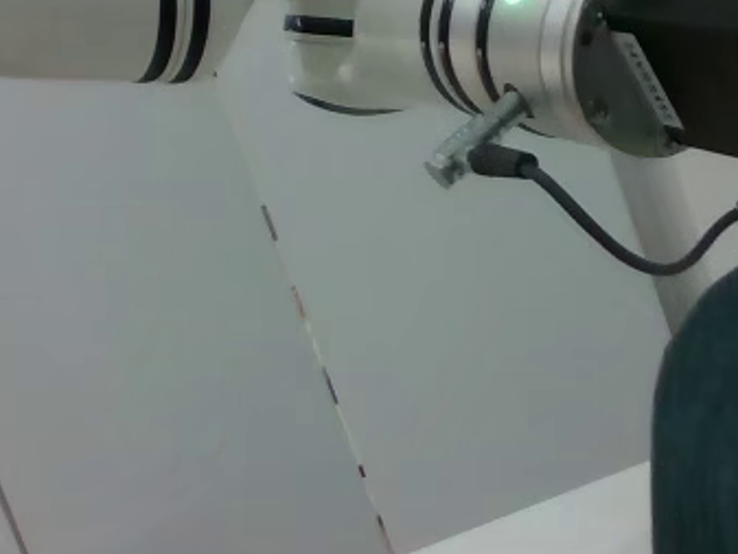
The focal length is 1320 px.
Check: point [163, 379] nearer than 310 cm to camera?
yes
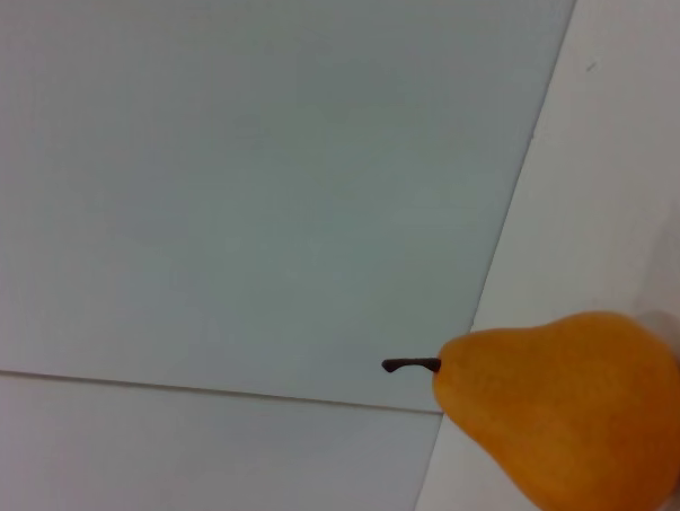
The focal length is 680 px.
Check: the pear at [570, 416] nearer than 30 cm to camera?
yes
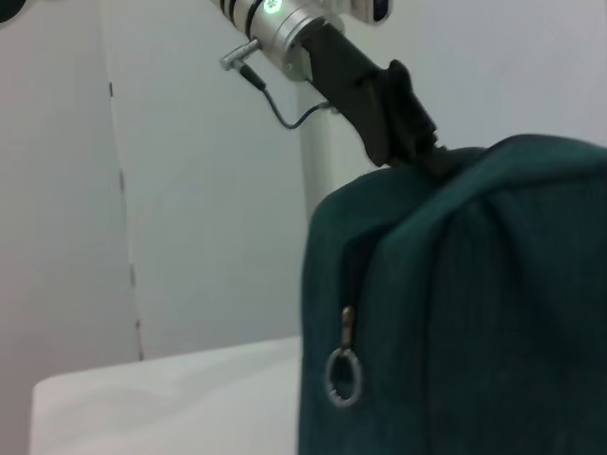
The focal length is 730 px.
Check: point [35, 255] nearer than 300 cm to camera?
yes
